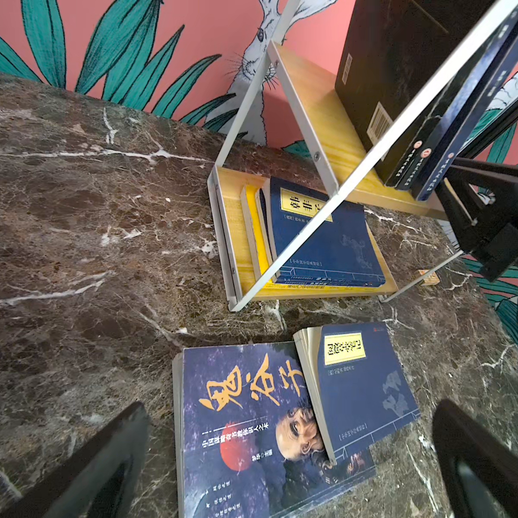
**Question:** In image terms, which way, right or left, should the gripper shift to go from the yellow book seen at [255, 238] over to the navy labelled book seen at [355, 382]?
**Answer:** right

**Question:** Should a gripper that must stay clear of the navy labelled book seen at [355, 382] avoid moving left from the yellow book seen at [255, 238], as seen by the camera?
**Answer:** no

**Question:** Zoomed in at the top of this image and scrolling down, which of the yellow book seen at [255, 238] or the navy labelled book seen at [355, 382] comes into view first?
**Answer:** the yellow book

